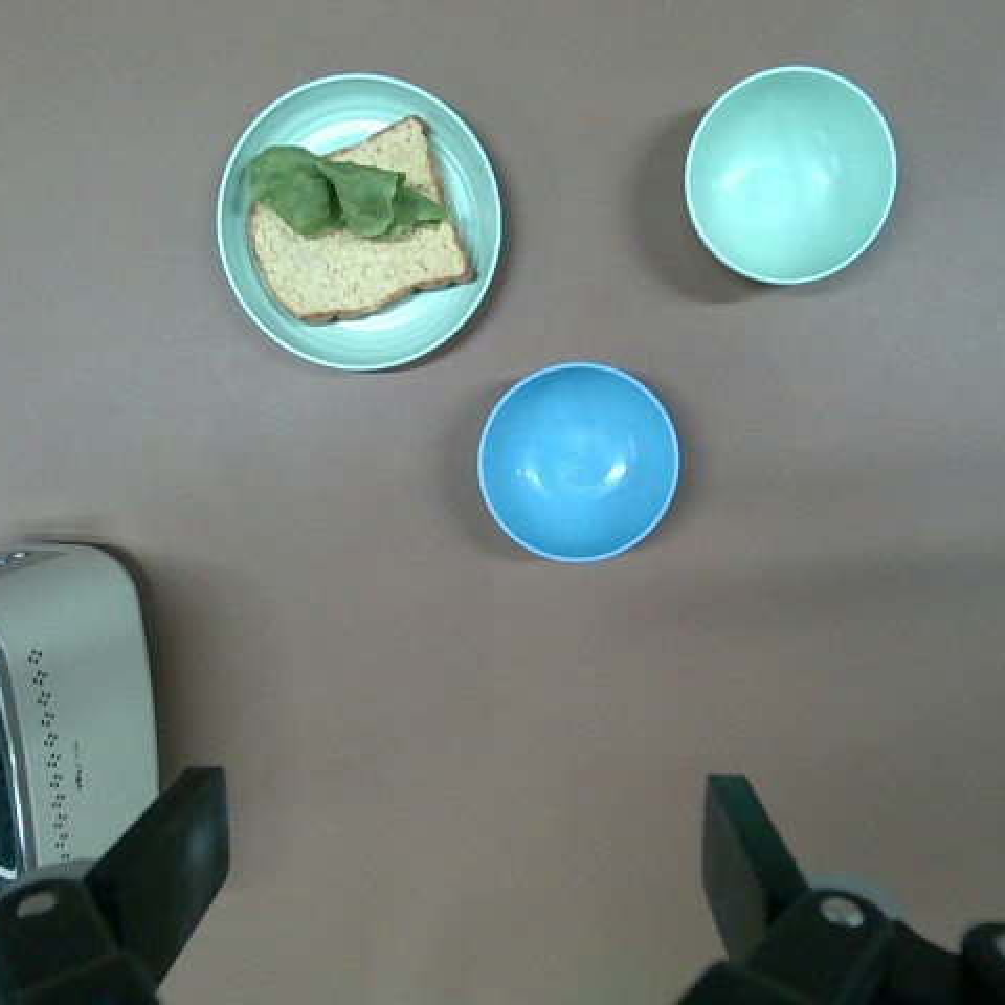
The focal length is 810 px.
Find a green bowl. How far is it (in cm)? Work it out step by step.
Position in the image: (792, 158)
Edges: (791, 68), (791, 283)
Size in pixels = 283 - 68 = 215 px
True size ≈ 13.6 cm
Distance from the camera = focal length * true size / size in pixels = 810 * 13.6 / 215 = 51.2 cm
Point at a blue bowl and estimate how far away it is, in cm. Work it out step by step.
Position in the image: (578, 449)
Edges: (507, 532), (649, 390)
Size in pixels = sqrt((649 - 507)^2 + (532 - 390)^2) = 201 px
True size ≈ 13.7 cm
Distance from the camera = focal length * true size / size in pixels = 810 * 13.7 / 201 = 55.2 cm
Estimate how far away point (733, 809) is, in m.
0.135
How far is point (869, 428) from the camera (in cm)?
59.5
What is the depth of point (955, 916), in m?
0.643
